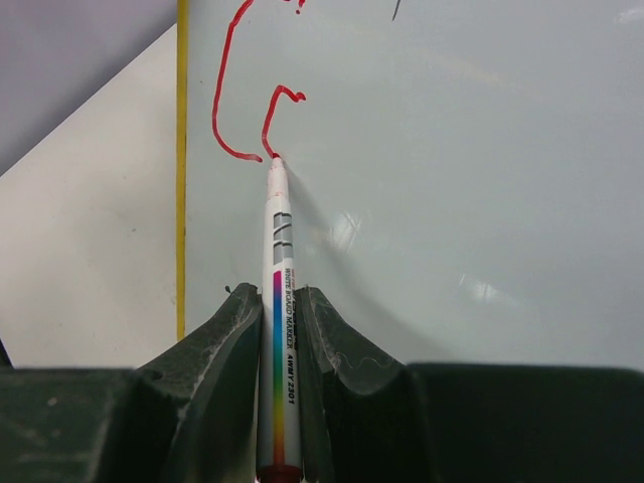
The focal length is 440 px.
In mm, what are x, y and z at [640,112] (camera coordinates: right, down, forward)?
(81, -33, 117)

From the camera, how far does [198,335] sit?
94 millimetres

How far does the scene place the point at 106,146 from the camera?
1.391 feet

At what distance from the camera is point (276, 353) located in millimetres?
111

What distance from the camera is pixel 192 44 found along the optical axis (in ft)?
0.620

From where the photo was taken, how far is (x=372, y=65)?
0.149m

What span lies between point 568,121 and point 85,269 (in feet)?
1.204

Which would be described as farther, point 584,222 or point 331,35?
point 331,35

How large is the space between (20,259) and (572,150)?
17.31 inches

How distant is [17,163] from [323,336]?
496mm

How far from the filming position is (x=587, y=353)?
146 millimetres

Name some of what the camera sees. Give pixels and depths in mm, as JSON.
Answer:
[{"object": "marker", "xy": [278, 226], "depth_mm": 148}, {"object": "whiteboard", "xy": [488, 181], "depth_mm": 142}]

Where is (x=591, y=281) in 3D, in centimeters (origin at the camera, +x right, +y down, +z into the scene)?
(8.1, 1.2, 13.7)

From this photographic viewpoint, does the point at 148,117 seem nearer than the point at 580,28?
No

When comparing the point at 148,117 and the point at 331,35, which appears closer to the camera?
the point at 331,35

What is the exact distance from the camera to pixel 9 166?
1.503ft

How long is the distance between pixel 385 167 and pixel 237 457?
113mm

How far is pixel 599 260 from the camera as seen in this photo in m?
0.134
